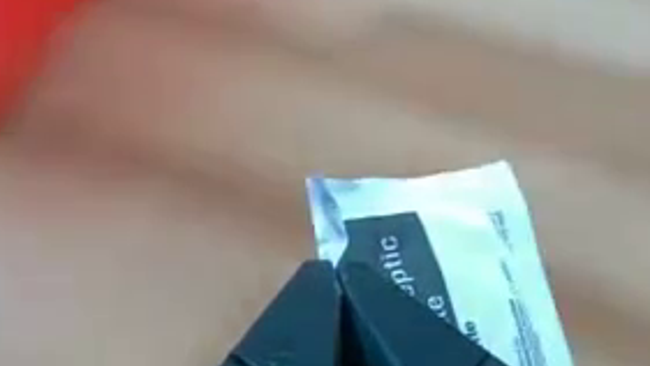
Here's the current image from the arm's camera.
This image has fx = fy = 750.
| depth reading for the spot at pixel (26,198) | 19.2 cm |
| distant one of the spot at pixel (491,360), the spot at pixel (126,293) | the spot at pixel (126,293) |
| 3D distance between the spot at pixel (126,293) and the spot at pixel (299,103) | 6.6 cm |
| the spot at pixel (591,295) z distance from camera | 18.4 cm |
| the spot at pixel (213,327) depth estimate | 18.4 cm |
